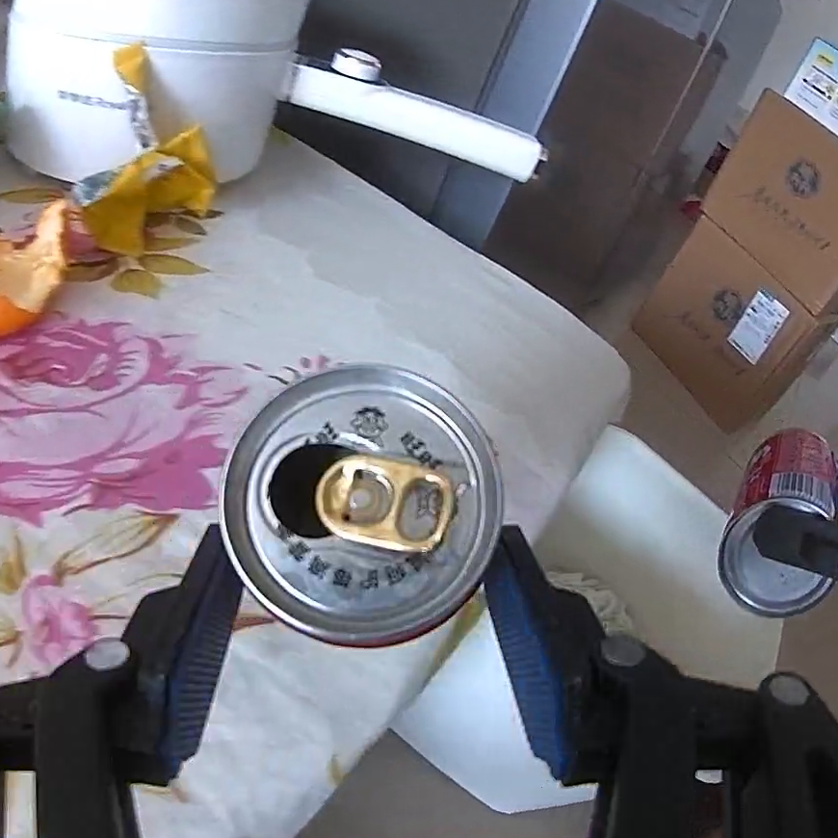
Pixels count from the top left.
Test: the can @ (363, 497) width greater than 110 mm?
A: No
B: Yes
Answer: A
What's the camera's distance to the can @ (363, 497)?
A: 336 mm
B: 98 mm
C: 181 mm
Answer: B
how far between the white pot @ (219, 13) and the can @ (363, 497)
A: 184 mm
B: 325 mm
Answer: B
